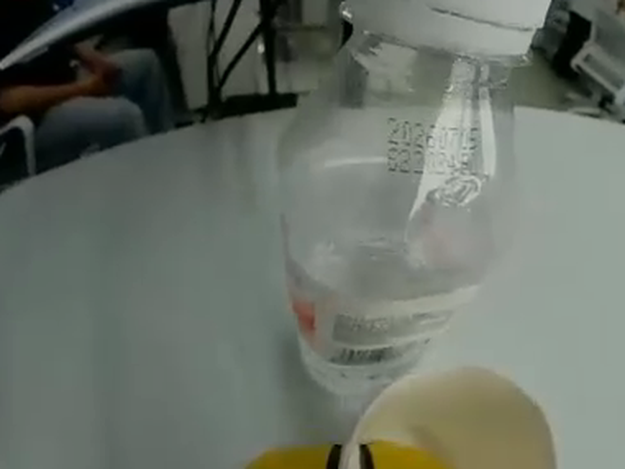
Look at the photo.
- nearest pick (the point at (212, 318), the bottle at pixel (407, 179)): the bottle at pixel (407, 179)
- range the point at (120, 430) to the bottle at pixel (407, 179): 18.3 centimeters
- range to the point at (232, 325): 18.1 centimeters
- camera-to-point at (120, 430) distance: 14.1 centimeters
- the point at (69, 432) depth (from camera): 13.7 centimeters
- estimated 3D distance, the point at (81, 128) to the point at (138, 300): 93.2 centimeters
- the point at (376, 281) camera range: 6.8 centimeters
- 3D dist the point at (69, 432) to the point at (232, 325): 12.1 centimeters
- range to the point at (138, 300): 18.9 centimeters
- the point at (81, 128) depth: 82.4 centimeters
